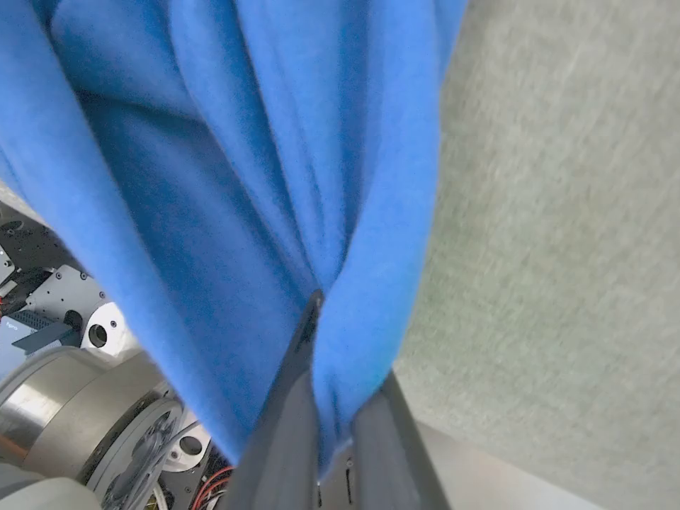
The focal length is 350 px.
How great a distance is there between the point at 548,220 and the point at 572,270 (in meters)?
0.017

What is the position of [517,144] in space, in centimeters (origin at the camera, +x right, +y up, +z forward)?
(5.1, 3.2, 10.1)

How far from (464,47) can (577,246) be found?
6.5 cm

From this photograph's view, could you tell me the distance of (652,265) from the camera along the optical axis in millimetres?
99

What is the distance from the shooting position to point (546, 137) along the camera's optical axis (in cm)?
9.9

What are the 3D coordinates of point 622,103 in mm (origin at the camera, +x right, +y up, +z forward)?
(74, 40, 92)

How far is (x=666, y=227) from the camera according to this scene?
0.313 ft

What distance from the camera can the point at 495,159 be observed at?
103 mm

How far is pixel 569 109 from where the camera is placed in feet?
0.316

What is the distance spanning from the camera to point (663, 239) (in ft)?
0.316

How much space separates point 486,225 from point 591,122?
0.038 meters

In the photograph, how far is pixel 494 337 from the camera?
0.381ft

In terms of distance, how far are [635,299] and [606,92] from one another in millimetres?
60

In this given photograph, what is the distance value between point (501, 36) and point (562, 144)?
33 mm

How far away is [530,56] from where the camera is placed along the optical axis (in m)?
0.095

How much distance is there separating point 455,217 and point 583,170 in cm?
3.6

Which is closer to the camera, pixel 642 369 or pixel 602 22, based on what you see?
pixel 602 22

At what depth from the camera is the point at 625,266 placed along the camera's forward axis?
101mm

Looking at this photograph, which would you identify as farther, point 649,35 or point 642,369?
point 642,369

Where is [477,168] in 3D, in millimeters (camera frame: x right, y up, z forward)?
(40, 26, 105)
